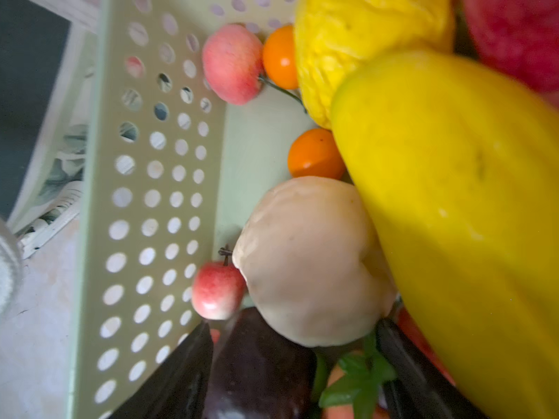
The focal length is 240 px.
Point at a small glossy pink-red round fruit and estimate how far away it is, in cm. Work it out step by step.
Location: (232, 48)
Edge pixels: (203, 65), (262, 63)
Span in pixels = √((262 - 203)² + (65 - 63)²) = 59 px
Actual span ≈ 3.5 cm
Depth = focal length · actual span / span in pixels = 240 · 3.5 / 59 = 14.2 cm
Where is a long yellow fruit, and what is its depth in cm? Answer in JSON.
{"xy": [504, 214], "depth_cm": 5.0}
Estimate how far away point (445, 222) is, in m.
0.05
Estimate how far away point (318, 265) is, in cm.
9.0
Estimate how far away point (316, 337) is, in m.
0.09
